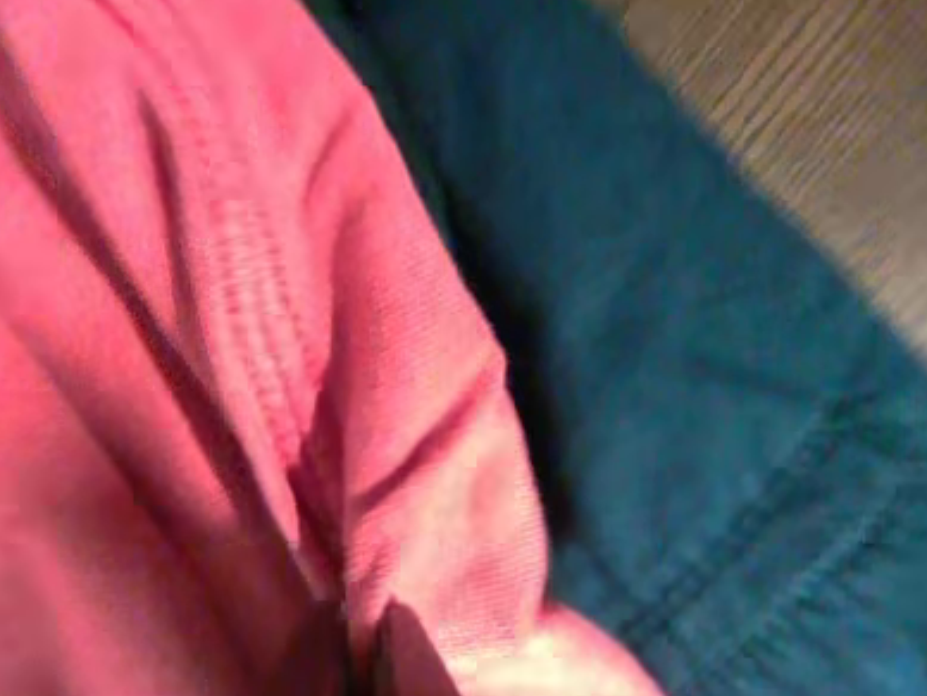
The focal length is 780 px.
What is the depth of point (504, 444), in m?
0.11
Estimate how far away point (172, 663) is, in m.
0.11
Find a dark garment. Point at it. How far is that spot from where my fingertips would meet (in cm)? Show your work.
Where the fingertips would meet: at (353, 644), depth ≈ 9.5 cm
Dark garment: at (868, 616), depth ≈ 11.5 cm
Forward = object depth − fingertip depth = 11.5 − 9.5 = 2.0 cm
Right of the fingertips ≈ 7.7 cm
Down from the fingertips ≈ 0.4 cm
Total distance = √(forward² + right² + down²) = √(2.0² + 7.7² + 0.4²) = 8.0 cm
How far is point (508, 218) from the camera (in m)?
0.12
